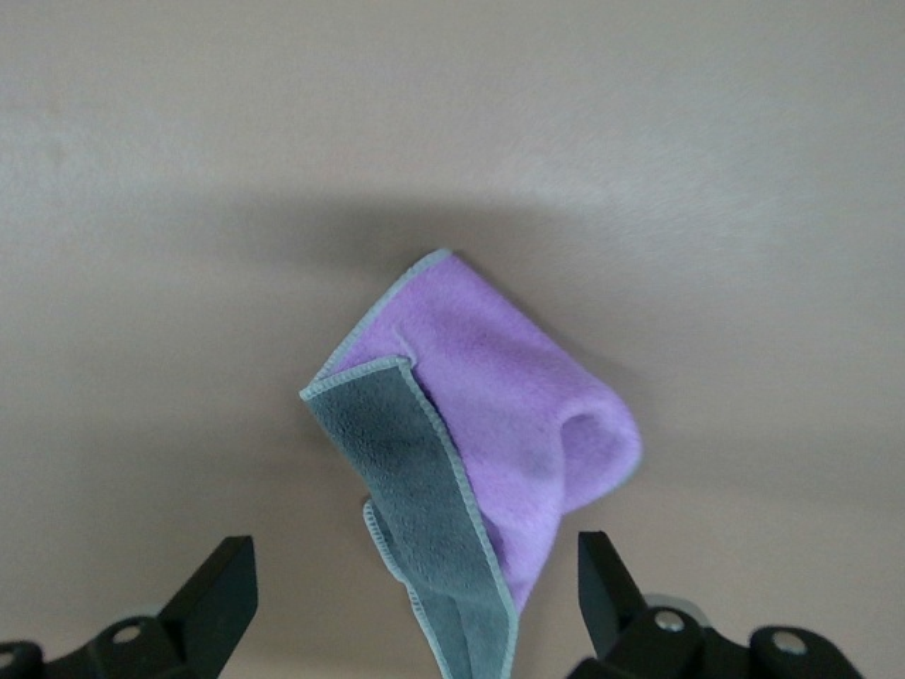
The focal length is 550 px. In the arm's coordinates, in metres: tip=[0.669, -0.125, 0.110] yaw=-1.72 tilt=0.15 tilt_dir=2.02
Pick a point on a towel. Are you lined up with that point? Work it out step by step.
Towel: at (474, 474)
Spot straight below the gripper: (454, 434)
Offset right in the image ≈ 0.010 m
Offset up in the image ≈ -0.018 m
Image right, in the arm's axes = (cos(yaw), sin(yaw)) = (cos(-1.72), sin(-1.72)) = (-0.149, -0.989)
Image up, in the arm's axes = (-sin(yaw), cos(yaw)) = (0.989, -0.149)
Move = offset right * image right + offset up * image up = 0.010 * (-0.149, -0.989) + (-0.018) * (0.989, -0.149) = (-0.019, -0.007) m
New position = tip + move = (0.669, -0.125) + (-0.019, -0.007) = (0.650, -0.132) m
Distance to move = sqrt((-0.019)^2 + (-0.007)^2) = 0.02025 m
Lined up (within 0.02 m)? 0.02025 >= 0.02, so no
